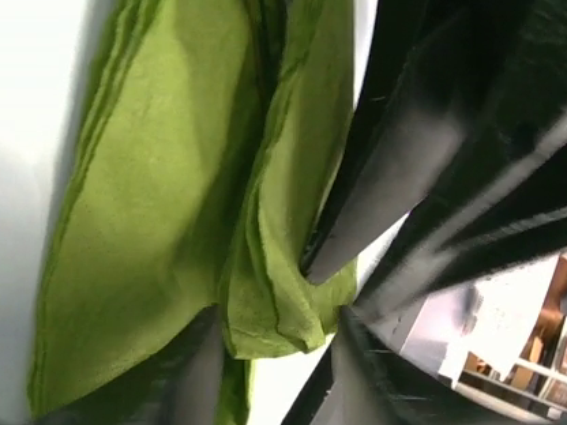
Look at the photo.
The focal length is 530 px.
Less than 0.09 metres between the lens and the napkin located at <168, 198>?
No
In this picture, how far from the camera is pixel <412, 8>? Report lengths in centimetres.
Around 13.6 centimetres
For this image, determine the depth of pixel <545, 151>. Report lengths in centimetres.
Around 12.0 centimetres
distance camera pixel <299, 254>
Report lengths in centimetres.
Around 17.0 centimetres
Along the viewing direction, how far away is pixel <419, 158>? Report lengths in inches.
Around 6.0 inches
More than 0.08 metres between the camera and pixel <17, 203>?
Yes
